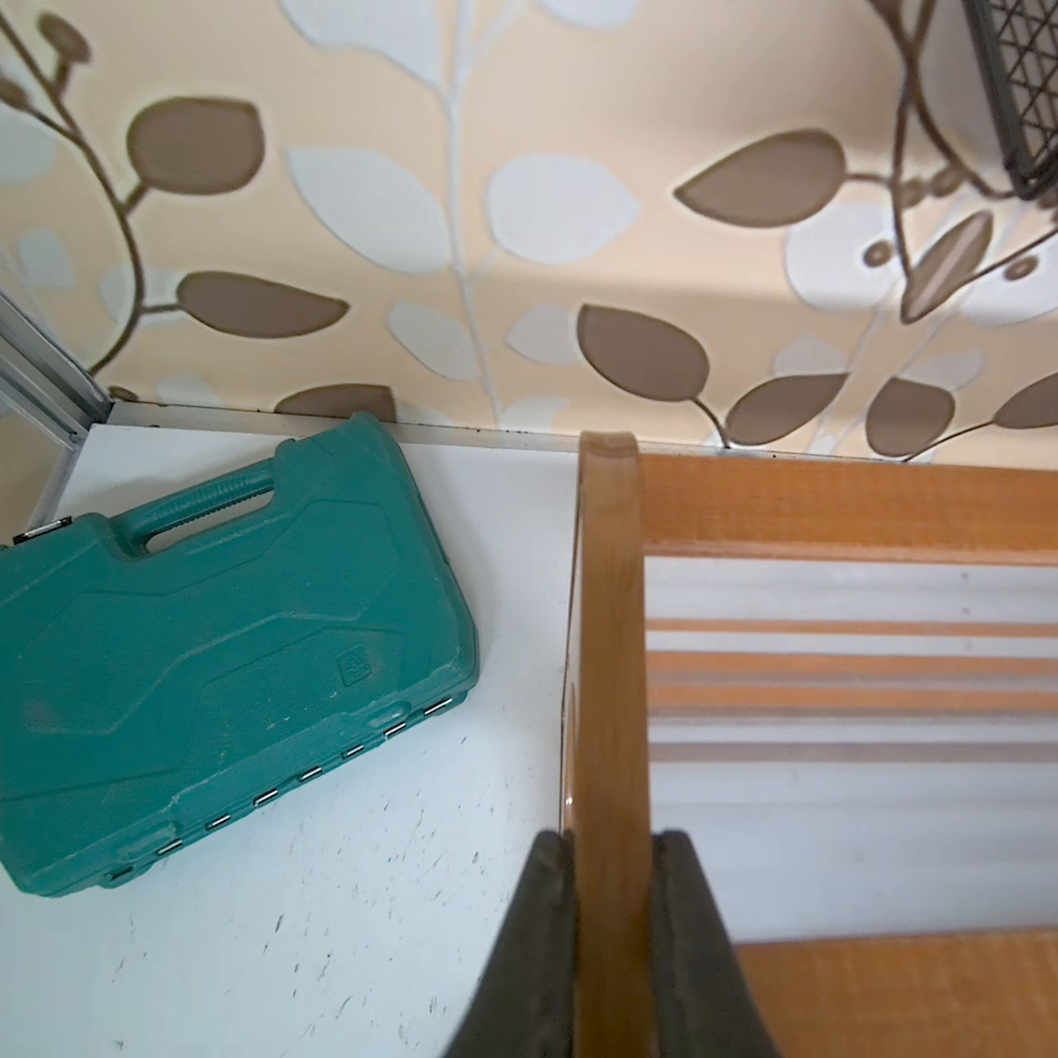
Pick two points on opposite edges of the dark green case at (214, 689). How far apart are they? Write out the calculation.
Physical span ≈ 19.5 cm
Opposite edges: (138, 507), (262, 803)
Span in pixels = √((262 − 138)² + (803 − 507)²) = 321 px
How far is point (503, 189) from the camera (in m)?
0.310
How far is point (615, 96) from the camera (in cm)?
27.0
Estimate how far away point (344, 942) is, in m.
0.327
